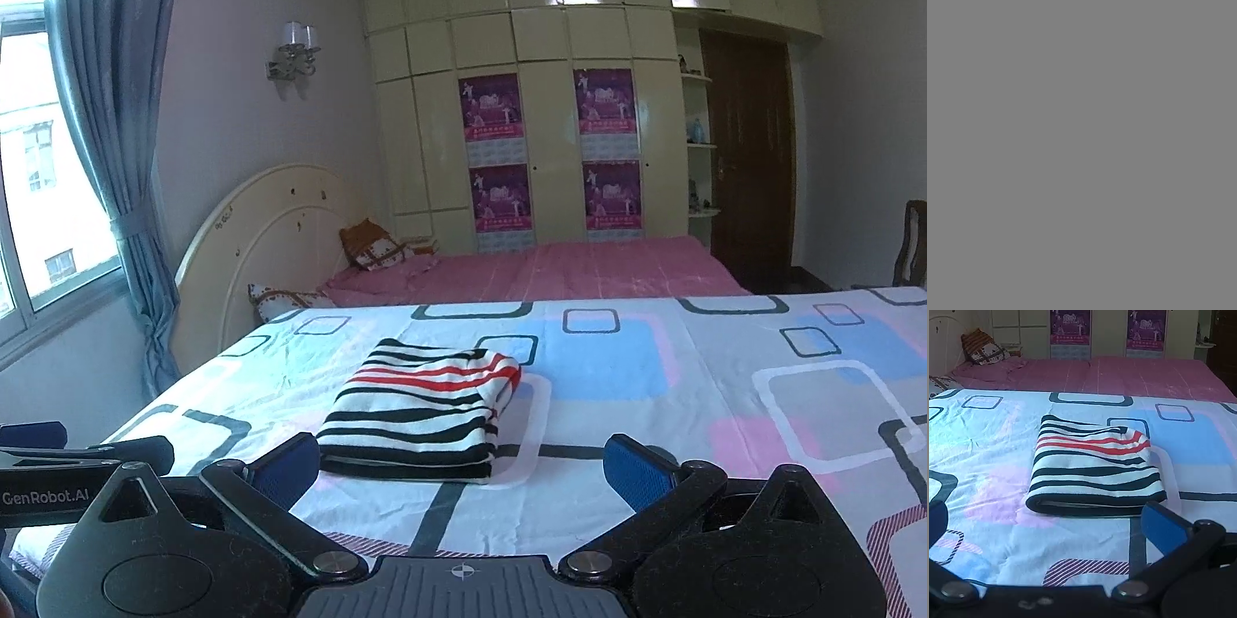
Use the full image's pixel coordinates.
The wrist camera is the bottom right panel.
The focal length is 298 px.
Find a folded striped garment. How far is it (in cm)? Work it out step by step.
Pixel: (1095, 471)
Edges: (1033, 462), (1163, 482)
Size in pixels = √((1163 − 1033)² + (482 − 462)²) = 132 px
Physical size ≈ 22.0 cm
Depth = focal length × physical size ÷ size in pixels = 298 × 22.0 ÷ 132 = 49.7 cm
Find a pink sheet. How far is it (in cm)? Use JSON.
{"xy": [1093, 375], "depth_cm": 186.4}
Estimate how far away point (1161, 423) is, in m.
0.737
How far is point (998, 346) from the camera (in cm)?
225.2
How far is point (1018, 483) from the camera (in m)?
0.520
